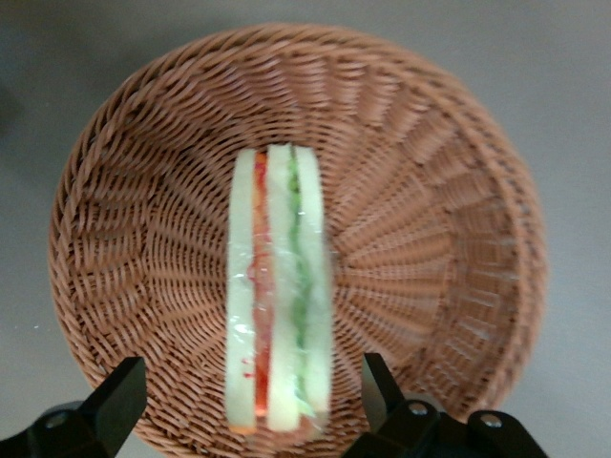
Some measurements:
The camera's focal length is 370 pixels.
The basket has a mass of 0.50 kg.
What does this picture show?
A wrapped sandwich lies in a round brown wicker basket on a grey surface, with two black gripper fingers at the bottom edge.
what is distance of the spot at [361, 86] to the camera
20.6cm.
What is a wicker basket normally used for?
Holding or carrying things.
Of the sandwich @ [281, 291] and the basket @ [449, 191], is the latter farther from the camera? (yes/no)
Yes.
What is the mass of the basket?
0.50 kg
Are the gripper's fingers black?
Yes, they are black.
